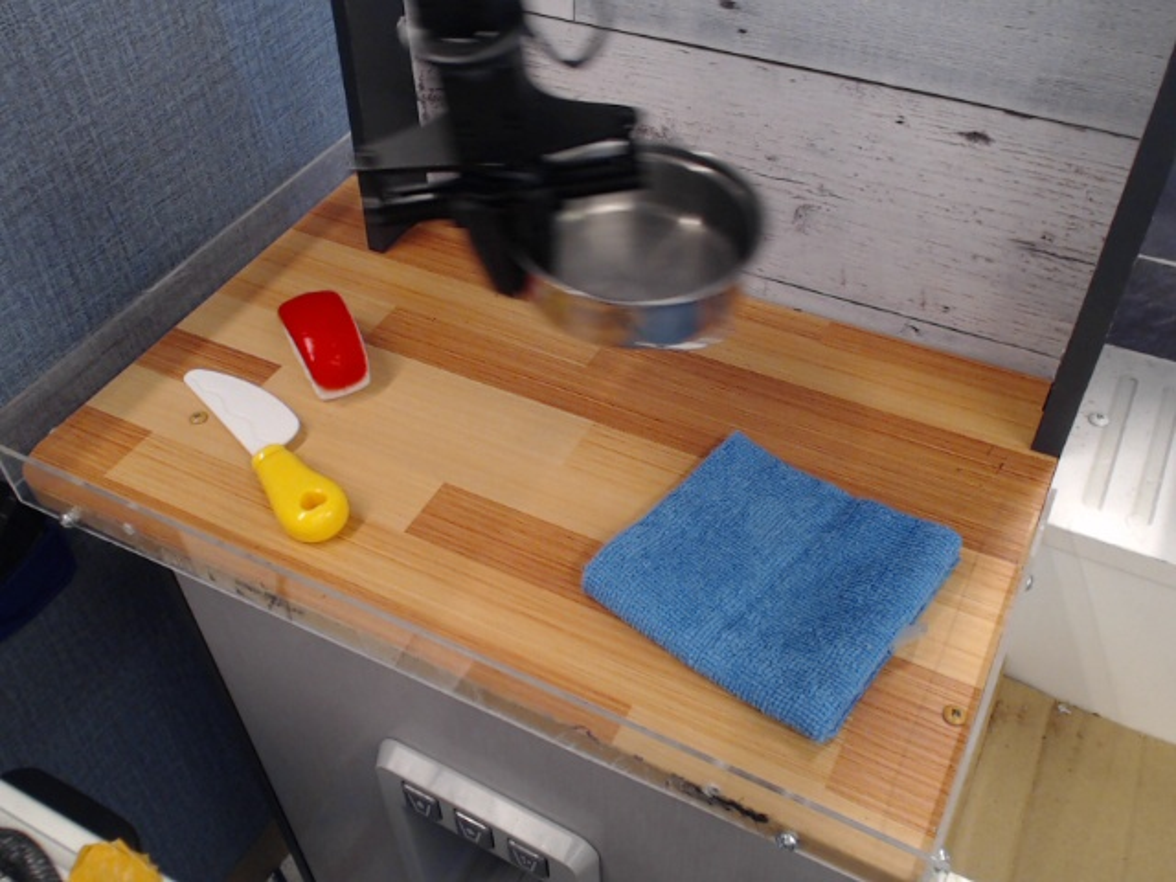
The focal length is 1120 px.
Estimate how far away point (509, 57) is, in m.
0.360
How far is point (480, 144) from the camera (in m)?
0.384
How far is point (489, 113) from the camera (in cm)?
37.4
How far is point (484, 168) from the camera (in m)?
0.389
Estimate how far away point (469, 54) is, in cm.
34.9
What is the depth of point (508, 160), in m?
0.387
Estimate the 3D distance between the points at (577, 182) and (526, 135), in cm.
3.2
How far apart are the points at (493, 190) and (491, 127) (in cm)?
3.2
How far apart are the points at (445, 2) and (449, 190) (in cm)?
7.9
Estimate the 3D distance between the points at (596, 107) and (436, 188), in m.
0.066
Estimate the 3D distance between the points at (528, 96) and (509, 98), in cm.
2.1
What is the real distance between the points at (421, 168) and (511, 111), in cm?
4.0
